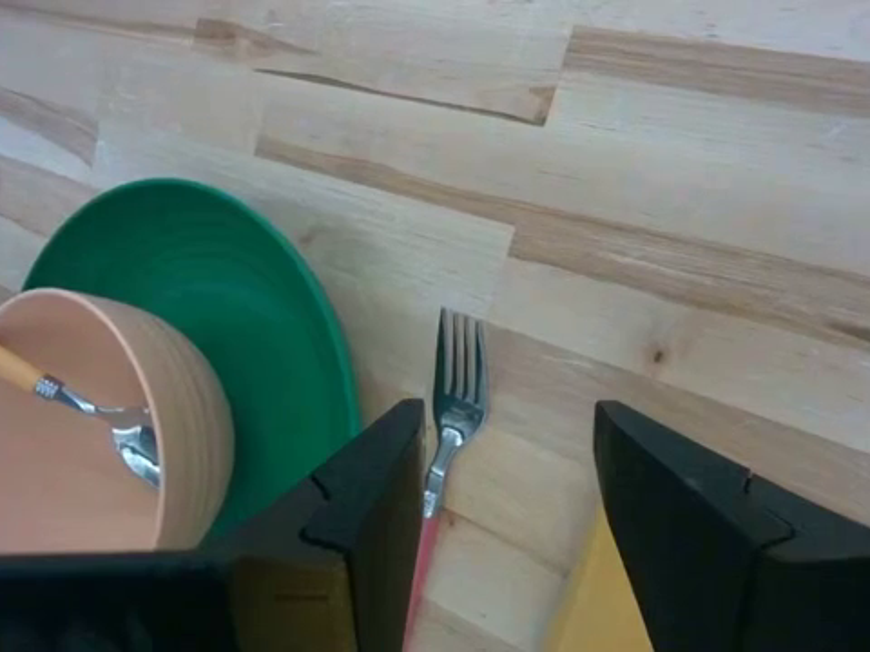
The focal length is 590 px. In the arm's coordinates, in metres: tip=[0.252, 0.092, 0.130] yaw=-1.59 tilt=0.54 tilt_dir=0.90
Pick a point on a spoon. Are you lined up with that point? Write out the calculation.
Spoon: pixel (19, 372)
Going straight down, the gripper lands at: (647, 360)
Offset right in the picture ≈ -0.287 m
Offset up in the picture ≈ -0.013 m
Picture right, in the arm's axes = (cos(yaw), sin(yaw)) = (cos(-1.59), sin(-1.59)) = (-0.019, -1.000)
Picture up, in the arm's axes = (-sin(yaw), cos(yaw)) = (1.000, -0.019)
Move = offset right · picture right + offset up · picture up = -0.287 · (-0.019, -1.000) + (-0.013) · (1.000, -0.019) = (-0.008, 0.287) m
Target = tip + move = (0.252, 0.092) + (-0.008, 0.287) = (0.244, 0.379) m
Length of the move = √((-0.008)² + 0.287²) = 0.287 m
Lined up (within 0.02 m)? 0.287 ≥ 0.02, so no
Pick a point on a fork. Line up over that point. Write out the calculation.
Fork: pixel (461, 354)
Going straight down, the gripper lands at: (647, 360)
Offset right in the picture ≈ -0.082 m
Offset up in the picture ≈ -0.001 m
Picture right, in the arm's axes = (cos(yaw), sin(yaw)) = (cos(-1.59), sin(-1.59)) = (-0.019, -1.000)
Picture up, in the arm's axes = (-sin(yaw), cos(yaw)) = (1.000, -0.019)
Move = offset right · picture right + offset up · picture up = -0.082 · (-0.019, -1.000) + (-0.001) · (1.000, -0.019) = (0.001, 0.082) m
Target = tip + move = (0.252, 0.092) + (0.001, 0.082) = (0.253, 0.174) m
Length of the move = √(0.001² + 0.082²) = 0.082 m
Lined up already (within 0.02 m)? 0.082 ≥ 0.02, so no
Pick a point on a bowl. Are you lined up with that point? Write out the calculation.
Bowl: pixel (55, 498)
Going straight down, the gripper lands at: (647, 360)
Offset right in the picture ≈ -0.308 m
Offset up in the picture ≈ -0.088 m
Picture right, in the arm's axes = (cos(yaw), sin(yaw)) = (cos(-1.59), sin(-1.59)) = (-0.019, -1.000)
Picture up, in the arm's axes = (-sin(yaw), cos(yaw)) = (1.000, -0.019)
Move = offset right · picture right + offset up · picture up = -0.308 · (-0.019, -1.000) + (-0.088) · (1.000, -0.019) = (-0.082, 0.310) m
Target = tip + move = (0.252, 0.092) + (-0.082, 0.310) = (0.170, 0.402) m
Length of the move = √((-0.082)² + 0.310²) = 0.321 m
Lined up (within 0.02 m)? 0.321 ≥ 0.02, so no
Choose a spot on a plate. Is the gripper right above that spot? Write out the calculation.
Plate: pixel (167, 247)
Going straight down, the gripper lands at: (647, 360)
Offset right in the picture ≈ -0.254 m
Offset up in the picture ≈ 0.052 m
Picture right, in the arm's axes = (cos(yaw), sin(yaw)) = (cos(-1.59), sin(-1.59)) = (-0.019, -1.000)
Picture up, in the arm's axes = (-sin(yaw), cos(yaw)) = (1.000, -0.019)
Move = offset right · picture right + offset up · picture up = -0.254 · (-0.019, -1.000) + 0.052 · (1.000, -0.019) = (0.057, 0.253) m
Target = tip + move = (0.252, 0.092) + (0.057, 0.253) = (0.309, 0.345) m
Length of the move = √(0.057² + 0.253²) = 0.259 m
Lined up (within 0.02 m)? 0.259 ≥ 0.02, so no
